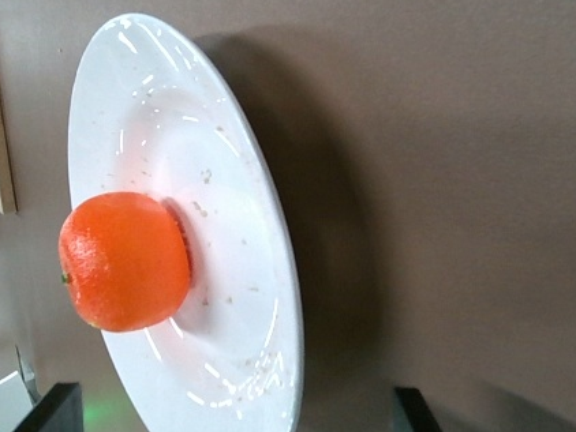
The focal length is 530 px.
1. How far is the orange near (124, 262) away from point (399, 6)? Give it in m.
approx. 0.171 m
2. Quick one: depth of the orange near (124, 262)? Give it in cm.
approx. 25.5 cm
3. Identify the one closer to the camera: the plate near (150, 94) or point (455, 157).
point (455, 157)
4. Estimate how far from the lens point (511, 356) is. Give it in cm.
approx. 15.4 cm
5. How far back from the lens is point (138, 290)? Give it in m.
approx. 0.260 m
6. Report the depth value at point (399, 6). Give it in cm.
approx. 16.0 cm
